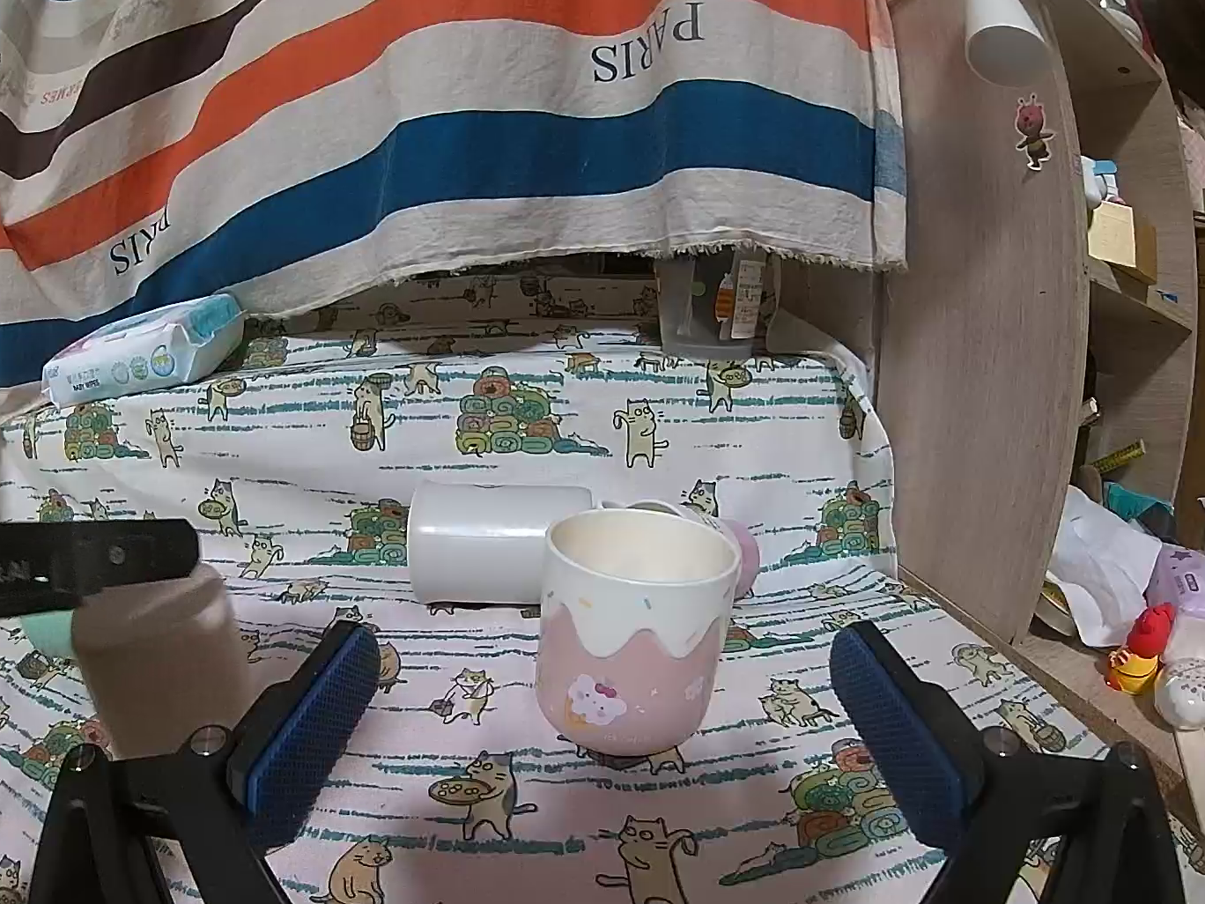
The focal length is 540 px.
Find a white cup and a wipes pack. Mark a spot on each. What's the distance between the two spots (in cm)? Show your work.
White cup: at (472, 539), depth ≈ 30.8 cm
Wipes pack: at (164, 348), depth ≈ 31.6 cm
Offset in the image plane ≈ 30.6 cm
Depth offset = 31.6 - 30.8 = 0.8 cm
Total distance = √(offset in the image plane² + depth offset²) = √(30.6² + 0.8²) = 30.6 cm
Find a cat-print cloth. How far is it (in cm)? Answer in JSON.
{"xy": [741, 873], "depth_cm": 15.5}
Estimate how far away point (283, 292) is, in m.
0.39
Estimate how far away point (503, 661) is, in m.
0.29
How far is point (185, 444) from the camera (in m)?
0.34
